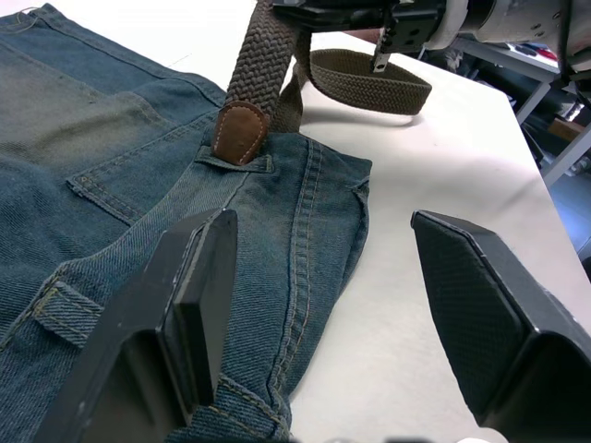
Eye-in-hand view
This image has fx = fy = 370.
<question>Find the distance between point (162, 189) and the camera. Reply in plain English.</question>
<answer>The estimated depth of point (162, 189) from the camera is 21.4 centimeters.</answer>
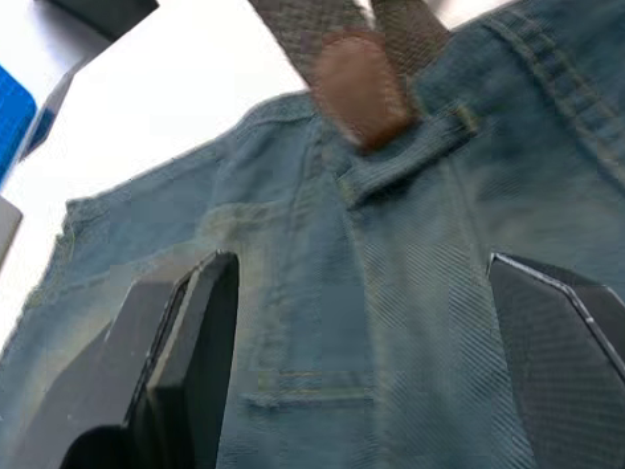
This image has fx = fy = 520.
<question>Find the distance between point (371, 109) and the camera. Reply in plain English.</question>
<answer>The estimated depth of point (371, 109) from the camera is 18.4 centimeters.</answer>
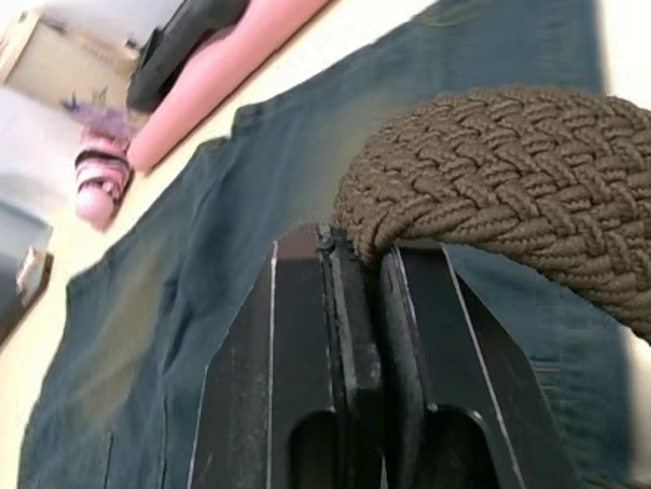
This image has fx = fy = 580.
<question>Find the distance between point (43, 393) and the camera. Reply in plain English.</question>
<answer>The estimated depth of point (43, 393) from the camera is 55.8 centimeters.</answer>
